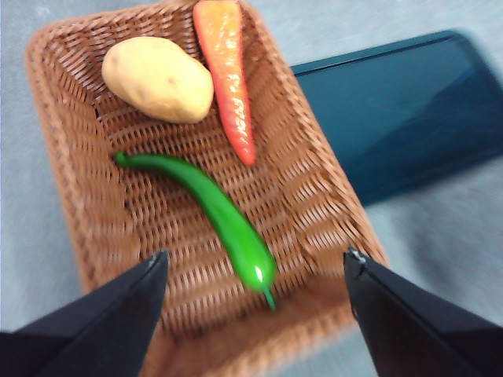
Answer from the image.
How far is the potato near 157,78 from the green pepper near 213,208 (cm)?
The green pepper near 213,208 lies at a distance from the potato near 157,78 of about 11.4 cm.

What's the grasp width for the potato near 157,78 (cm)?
In reality, the potato near 157,78 is 6.1 cm wide.

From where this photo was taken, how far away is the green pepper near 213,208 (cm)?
Measured from the camera, the green pepper near 213,208 is 27.7 cm away.

